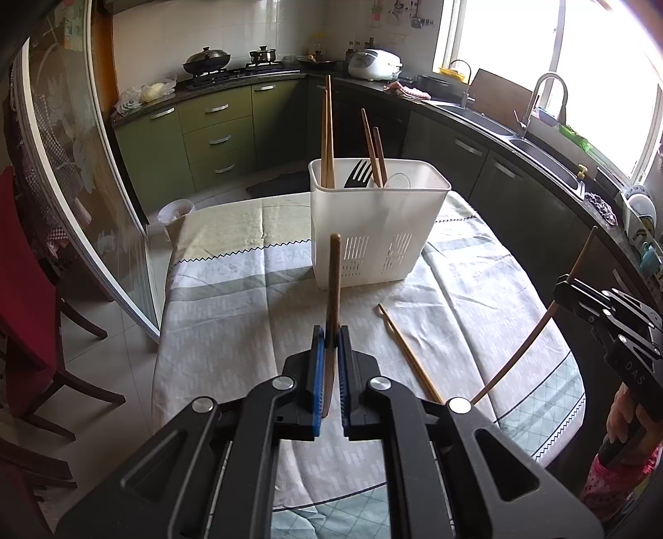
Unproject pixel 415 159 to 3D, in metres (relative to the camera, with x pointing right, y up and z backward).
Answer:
(0.398, 0.524, -1.056)

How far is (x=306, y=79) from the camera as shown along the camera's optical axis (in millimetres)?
1354

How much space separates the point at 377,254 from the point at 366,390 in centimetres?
23.3

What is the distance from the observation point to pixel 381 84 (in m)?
1.137

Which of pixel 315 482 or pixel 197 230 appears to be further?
pixel 197 230

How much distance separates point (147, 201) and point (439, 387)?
5.982 feet

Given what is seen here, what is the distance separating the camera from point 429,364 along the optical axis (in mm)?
279

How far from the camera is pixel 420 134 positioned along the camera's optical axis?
3.134ft

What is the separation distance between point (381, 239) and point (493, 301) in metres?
0.228

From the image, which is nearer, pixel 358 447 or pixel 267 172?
pixel 358 447

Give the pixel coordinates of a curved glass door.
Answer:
(83, 216)

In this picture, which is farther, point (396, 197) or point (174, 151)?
point (174, 151)

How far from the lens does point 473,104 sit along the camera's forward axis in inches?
40.25

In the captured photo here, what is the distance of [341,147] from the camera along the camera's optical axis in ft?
4.775

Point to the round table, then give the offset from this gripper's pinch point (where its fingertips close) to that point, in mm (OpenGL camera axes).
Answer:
(232, 332), offset (-119, -39, -162)

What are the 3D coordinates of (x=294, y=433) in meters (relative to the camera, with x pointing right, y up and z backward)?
(-0.011, -0.050, -0.068)

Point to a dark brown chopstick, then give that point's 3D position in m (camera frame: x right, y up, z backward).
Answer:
(335, 278), at (0.003, -0.003, -0.118)

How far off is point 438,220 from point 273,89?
147.6cm

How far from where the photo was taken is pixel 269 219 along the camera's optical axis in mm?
426

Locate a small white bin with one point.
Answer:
(176, 212)

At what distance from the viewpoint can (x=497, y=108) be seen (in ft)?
3.063

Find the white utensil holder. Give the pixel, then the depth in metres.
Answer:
(375, 245), 0.285 metres

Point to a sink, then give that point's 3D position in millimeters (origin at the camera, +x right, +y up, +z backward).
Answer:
(532, 149), at (974, 589, -826)
